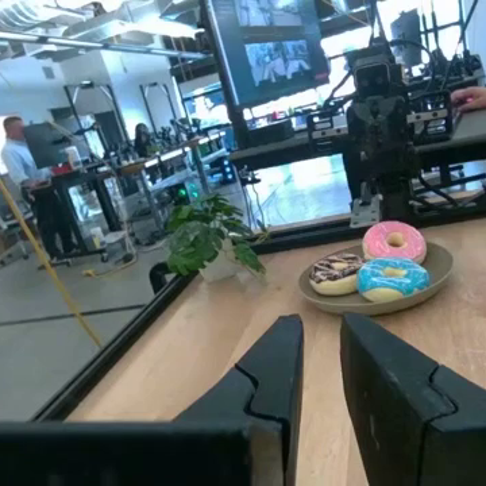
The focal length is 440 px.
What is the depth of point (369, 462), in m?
0.083
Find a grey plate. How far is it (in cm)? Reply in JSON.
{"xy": [442, 262], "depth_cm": 55.4}
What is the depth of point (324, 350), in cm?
45.7
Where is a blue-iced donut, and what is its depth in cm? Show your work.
Location: (390, 277)
Opposite edges: (358, 280), (428, 280)
Span in pixels = 428 - 358 = 70 px
True span ~ 8.0 cm
Distance = focal length * true span / span in pixels = 440 * 8.0 / 70 = 50.3 cm
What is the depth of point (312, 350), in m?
0.462
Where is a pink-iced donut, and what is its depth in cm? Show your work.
Location: (394, 240)
Opposite edges: (363, 238), (424, 243)
Span in pixels = sqrt((424 - 363)**2 + (243 - 238)**2) = 61 px
True span ~ 7.7 cm
Distance = focal length * true span / span in pixels = 440 * 7.7 / 61 = 55.5 cm
